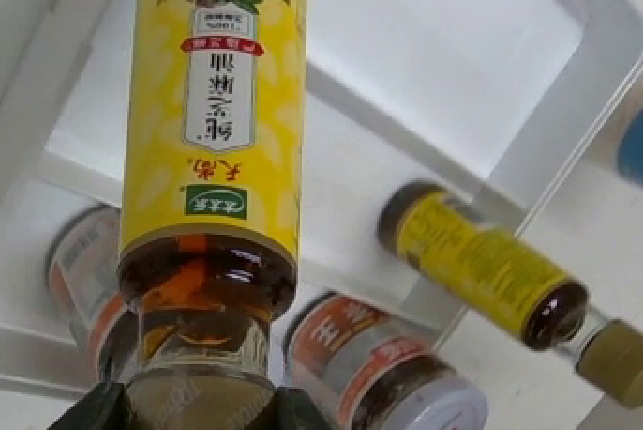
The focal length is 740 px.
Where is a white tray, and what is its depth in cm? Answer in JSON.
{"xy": [477, 38], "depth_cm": 35.5}
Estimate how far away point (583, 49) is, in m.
0.389
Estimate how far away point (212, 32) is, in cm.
15.4
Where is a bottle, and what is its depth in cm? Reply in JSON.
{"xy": [210, 199], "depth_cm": 14.2}
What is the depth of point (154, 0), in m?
0.163
